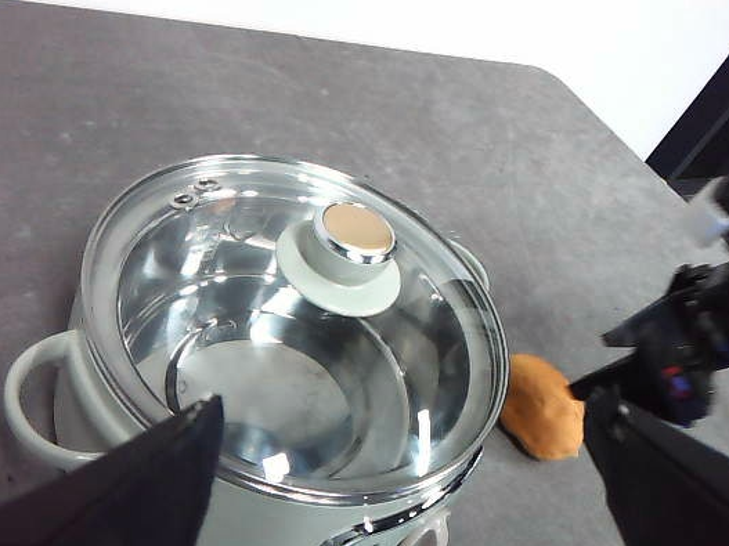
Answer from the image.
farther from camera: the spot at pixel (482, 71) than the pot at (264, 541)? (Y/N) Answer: Y
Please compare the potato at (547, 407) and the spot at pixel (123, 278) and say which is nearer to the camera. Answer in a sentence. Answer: Of the potato at (547, 407) and the spot at pixel (123, 278), the shallower in depth is the spot at pixel (123, 278).
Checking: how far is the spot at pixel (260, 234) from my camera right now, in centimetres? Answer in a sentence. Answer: The z-distance from the camera to the spot at pixel (260, 234) is 41.6 cm.
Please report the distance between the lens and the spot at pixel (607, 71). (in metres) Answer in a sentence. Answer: Seen from the camera, the spot at pixel (607, 71) lies at a depth of 1.241 m.
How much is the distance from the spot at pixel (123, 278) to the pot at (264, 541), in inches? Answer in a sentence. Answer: The real-world distance between the spot at pixel (123, 278) and the pot at (264, 541) is approximately 6.0 in.
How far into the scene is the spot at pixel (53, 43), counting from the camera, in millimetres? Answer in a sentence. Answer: The spot at pixel (53, 43) appears at a camera distance of 665 mm.
